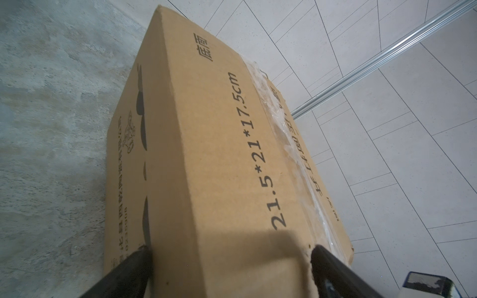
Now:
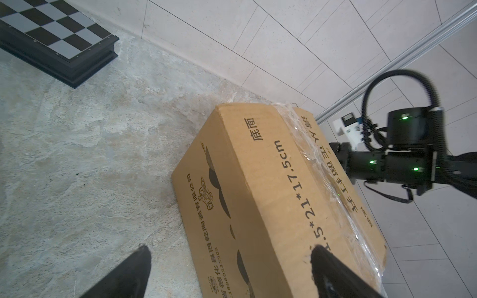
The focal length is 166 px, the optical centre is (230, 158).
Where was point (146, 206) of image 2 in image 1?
[65, 198]
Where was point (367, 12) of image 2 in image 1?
[330, 25]
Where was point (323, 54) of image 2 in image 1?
[291, 57]
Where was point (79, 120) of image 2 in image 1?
out of view
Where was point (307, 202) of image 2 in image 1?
moved
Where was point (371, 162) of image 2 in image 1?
moved
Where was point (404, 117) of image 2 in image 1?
moved
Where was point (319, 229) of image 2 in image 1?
moved
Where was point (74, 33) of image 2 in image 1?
out of view
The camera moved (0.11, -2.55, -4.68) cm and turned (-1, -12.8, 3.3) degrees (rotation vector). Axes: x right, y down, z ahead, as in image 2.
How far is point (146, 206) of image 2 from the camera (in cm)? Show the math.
In image 1: (65, 198)
Lens distortion: small
Corrected for the turn = (65, 198) rotated by (1, 12.8, -3.3) degrees = (129, 196)
Parallax in x = 129 - 146 = -17 px
Pixels from centre = 129 - 230 = -101 px
Depth = (focal length * move right - pixels from centre * move ahead) / parallax = (166 * 0.11 - (-101) * (-4.68)) / (-17) = (18.26 - 472.68) / (-17) = -454.42 / (-17) = 26.7 cm
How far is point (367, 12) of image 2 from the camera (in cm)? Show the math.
In image 1: (330, 25)
Lens distortion: small, but non-square pixels can throw off triangulation
Estimated depth ~ 47.3 cm
